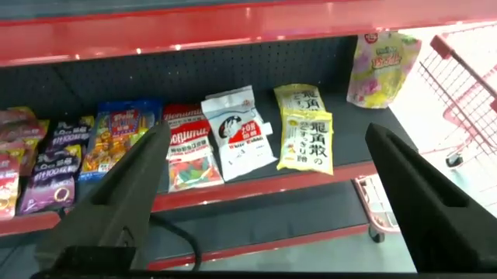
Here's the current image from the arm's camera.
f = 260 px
**How wide is the yellow packet located at x=306, y=155, so I know how far to open the claw, in mm? Digits only.**
126

**What would a ruler say the white packet located at x=230, y=111 is, lengthwise, in mm? Digits only.**
212

**From where this photo was taken, how far away is the yellow packet located at x=306, y=155, in mm? Digits only.**
624

